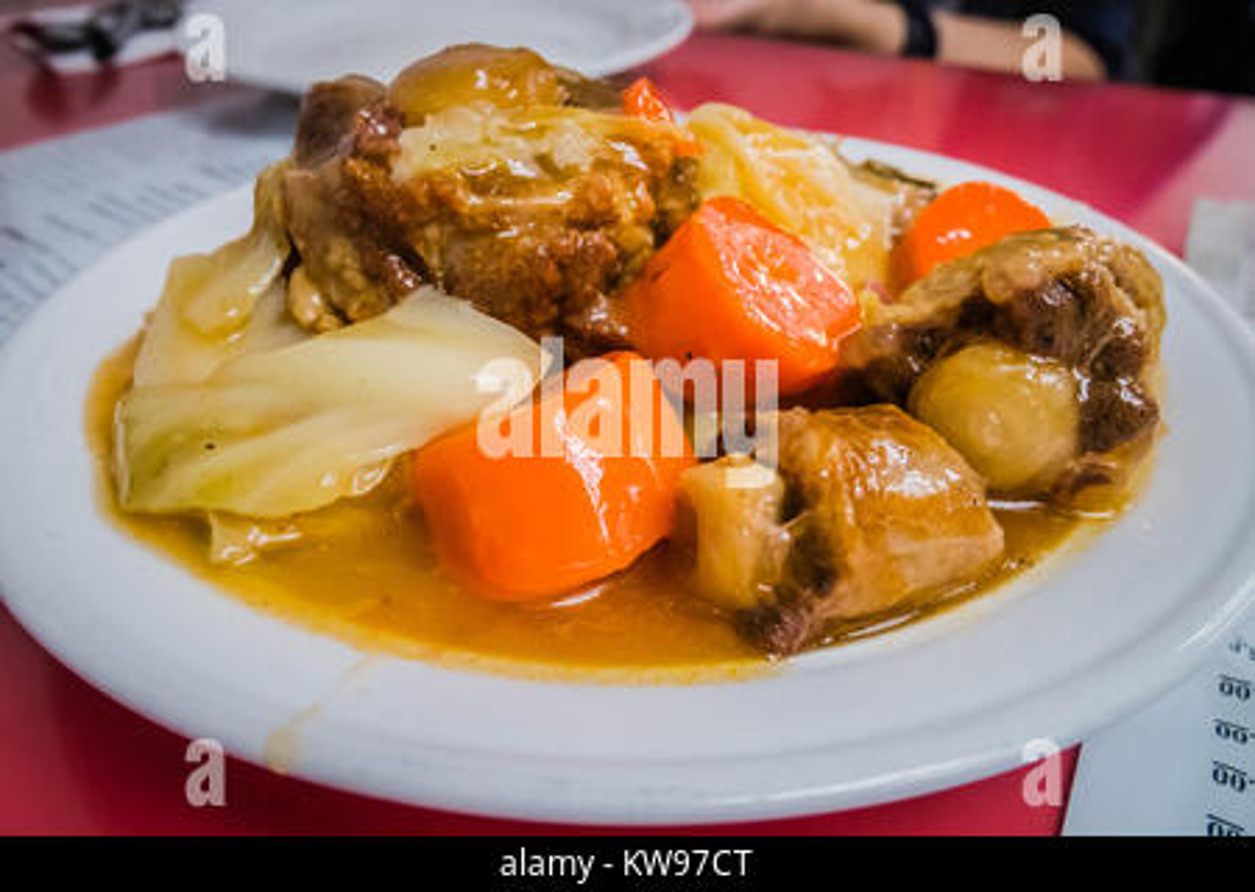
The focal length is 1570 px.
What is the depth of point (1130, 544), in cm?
26.9
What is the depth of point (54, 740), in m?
0.258
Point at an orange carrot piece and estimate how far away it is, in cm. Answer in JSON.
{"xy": [559, 483], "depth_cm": 27.0}
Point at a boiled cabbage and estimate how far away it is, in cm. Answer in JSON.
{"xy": [316, 411], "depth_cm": 28.9}
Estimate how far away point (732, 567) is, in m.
0.263
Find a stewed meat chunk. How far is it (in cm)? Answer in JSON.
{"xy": [838, 525], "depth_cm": 25.7}
